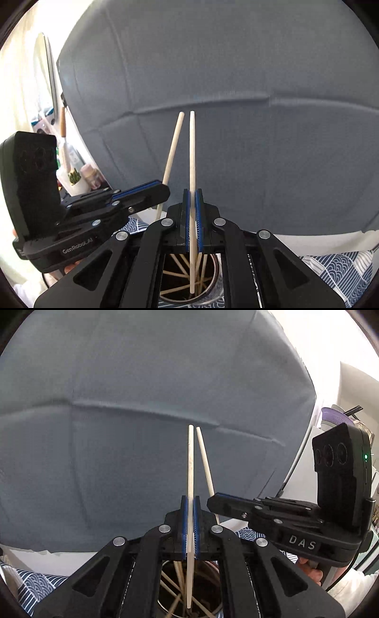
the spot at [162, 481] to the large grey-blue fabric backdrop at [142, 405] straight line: 5 in
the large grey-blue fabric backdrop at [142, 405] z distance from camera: 6 in
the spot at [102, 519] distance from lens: 8 in
